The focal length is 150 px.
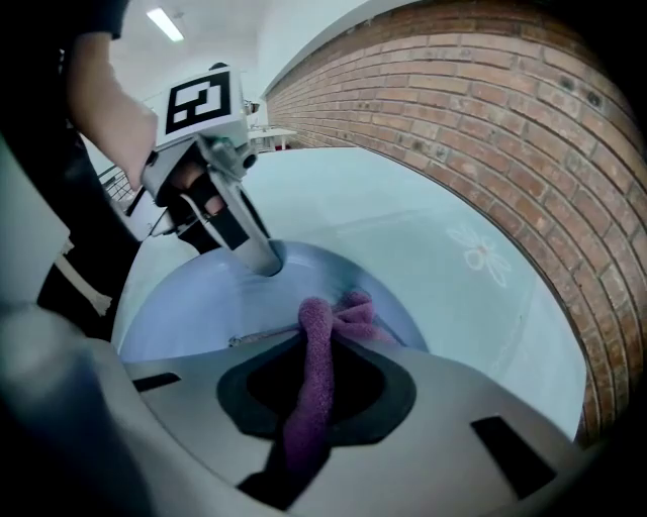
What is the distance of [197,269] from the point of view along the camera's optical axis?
12.2cm

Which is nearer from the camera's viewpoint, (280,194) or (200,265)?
(200,265)

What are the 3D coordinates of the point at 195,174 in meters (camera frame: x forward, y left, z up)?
(0.083, 0.090, 0.058)

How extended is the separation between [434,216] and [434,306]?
20.8 cm

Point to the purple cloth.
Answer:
(303, 413)

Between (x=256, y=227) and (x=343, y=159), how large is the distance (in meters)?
0.51

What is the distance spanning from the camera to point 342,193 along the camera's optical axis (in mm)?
301

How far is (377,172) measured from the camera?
0.41 m

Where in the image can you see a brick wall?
[486, 100]

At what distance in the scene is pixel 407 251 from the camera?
195 millimetres

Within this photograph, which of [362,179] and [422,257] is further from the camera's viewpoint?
[362,179]

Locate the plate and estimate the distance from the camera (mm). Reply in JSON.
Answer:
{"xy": [193, 303], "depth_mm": 121}

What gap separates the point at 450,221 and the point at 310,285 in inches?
12.37

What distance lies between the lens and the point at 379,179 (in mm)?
371

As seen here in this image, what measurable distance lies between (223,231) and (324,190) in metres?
0.25

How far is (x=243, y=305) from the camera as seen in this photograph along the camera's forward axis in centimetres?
13.2

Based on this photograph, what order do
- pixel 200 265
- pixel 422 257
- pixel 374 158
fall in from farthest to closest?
pixel 374 158, pixel 422 257, pixel 200 265

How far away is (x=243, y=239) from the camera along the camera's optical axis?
10.9 centimetres

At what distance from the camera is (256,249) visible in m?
0.12

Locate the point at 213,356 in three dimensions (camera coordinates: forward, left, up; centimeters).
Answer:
(5.7, 5.2, -5.0)
